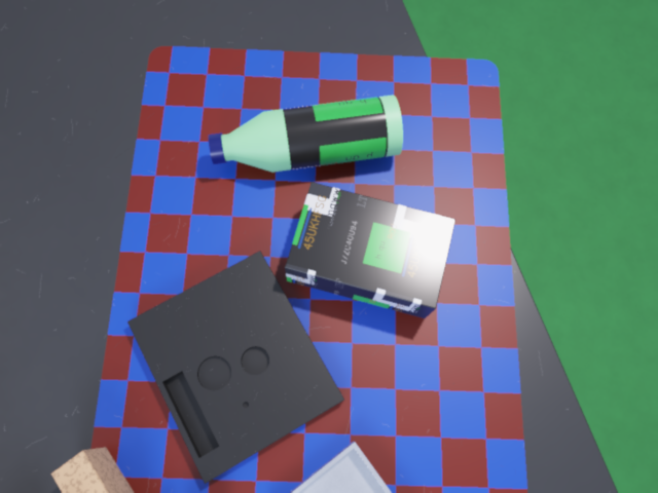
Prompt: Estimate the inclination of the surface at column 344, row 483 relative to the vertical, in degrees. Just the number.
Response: 90

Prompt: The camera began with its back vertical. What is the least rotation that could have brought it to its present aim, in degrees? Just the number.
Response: 73

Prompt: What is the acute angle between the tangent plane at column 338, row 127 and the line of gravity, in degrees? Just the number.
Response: 71

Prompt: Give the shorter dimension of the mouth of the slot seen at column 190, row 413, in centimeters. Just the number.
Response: 2

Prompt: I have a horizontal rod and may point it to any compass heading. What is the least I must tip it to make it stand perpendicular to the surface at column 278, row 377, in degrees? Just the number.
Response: 90

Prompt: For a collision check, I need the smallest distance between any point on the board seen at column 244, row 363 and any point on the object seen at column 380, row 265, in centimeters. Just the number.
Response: 1

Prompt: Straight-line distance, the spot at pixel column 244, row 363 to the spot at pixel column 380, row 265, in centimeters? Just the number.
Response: 16

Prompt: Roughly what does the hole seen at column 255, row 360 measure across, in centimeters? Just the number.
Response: 3

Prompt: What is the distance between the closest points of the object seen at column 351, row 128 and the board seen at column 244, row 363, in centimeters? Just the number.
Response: 8

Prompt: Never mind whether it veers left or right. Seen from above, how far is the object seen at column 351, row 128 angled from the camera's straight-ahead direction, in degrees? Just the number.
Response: 76

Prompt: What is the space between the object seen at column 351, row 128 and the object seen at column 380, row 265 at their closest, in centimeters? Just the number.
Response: 3

